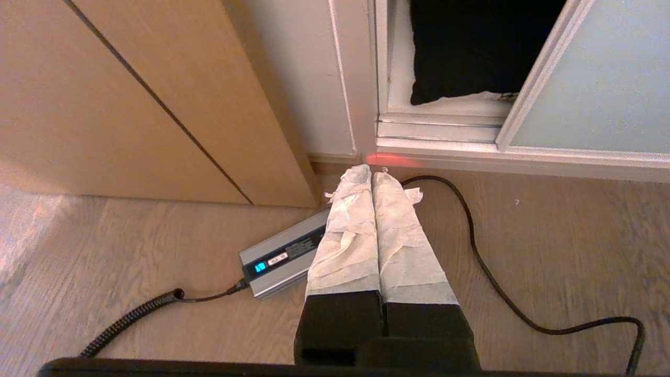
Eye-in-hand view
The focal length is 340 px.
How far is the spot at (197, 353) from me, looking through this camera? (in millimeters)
about 725 millimeters
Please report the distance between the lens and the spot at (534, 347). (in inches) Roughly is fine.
about 26 inches
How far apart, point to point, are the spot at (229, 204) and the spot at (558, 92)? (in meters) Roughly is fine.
about 0.73 meters
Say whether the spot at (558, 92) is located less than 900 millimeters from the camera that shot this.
yes
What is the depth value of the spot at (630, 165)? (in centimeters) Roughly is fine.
about 72 centimeters
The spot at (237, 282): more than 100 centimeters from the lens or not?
no
